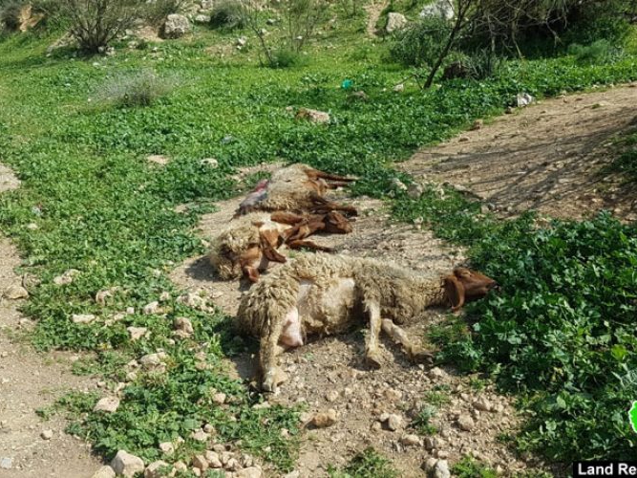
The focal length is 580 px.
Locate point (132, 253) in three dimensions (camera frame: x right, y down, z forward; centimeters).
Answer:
(-202, 16, 630)

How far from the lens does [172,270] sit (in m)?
6.14

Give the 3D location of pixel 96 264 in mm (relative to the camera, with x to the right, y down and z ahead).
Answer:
(-2255, 258, 5924)

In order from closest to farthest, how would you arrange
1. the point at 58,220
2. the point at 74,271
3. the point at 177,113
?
the point at 74,271
the point at 58,220
the point at 177,113

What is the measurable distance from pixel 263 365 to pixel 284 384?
0.22 m

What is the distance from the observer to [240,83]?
15.6m

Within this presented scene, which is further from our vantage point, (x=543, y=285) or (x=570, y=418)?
(x=543, y=285)

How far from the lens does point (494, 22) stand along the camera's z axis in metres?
13.7

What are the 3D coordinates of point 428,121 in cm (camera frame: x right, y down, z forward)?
(198, -211, 1051)

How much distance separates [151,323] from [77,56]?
783 inches

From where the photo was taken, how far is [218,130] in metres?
11.2

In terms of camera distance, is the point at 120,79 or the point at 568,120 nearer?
the point at 568,120

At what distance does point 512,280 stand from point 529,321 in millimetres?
648

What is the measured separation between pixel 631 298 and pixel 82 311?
449cm

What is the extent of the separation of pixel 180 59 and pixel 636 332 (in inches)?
738

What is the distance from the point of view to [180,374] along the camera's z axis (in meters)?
4.37

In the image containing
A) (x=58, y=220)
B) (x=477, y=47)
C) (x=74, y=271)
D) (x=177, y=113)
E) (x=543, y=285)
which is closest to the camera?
(x=543, y=285)

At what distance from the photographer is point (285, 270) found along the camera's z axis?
5027 millimetres

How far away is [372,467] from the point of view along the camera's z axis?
353cm

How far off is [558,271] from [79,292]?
4.25 m

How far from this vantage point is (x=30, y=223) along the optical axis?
7069 millimetres

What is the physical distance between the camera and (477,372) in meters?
4.18

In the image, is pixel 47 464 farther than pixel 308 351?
No
